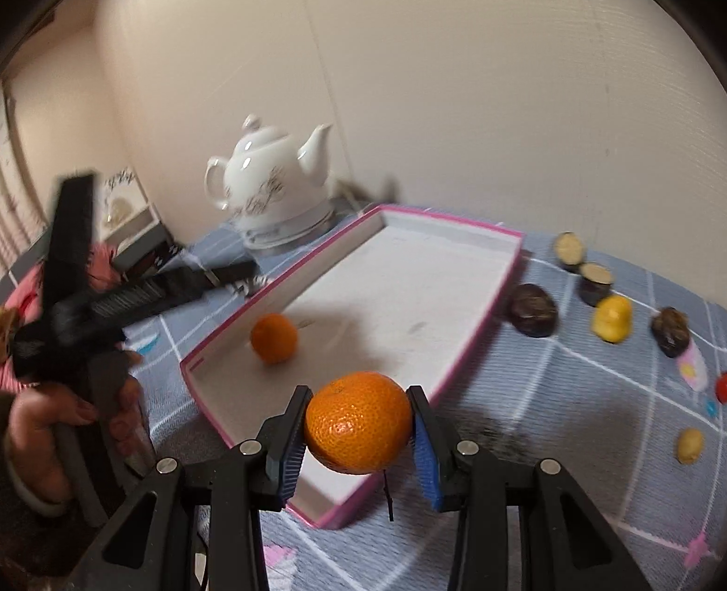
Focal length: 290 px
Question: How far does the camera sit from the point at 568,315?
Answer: Approx. 20 centimetres.

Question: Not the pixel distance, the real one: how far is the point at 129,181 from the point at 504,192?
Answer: Approx. 258 centimetres.

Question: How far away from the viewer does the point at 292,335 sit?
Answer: Approx. 22 centimetres.

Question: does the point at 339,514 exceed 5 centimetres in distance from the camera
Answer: Yes.

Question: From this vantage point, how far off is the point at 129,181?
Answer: Approx. 163 centimetres.

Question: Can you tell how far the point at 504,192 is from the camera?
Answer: Approx. 32 centimetres.

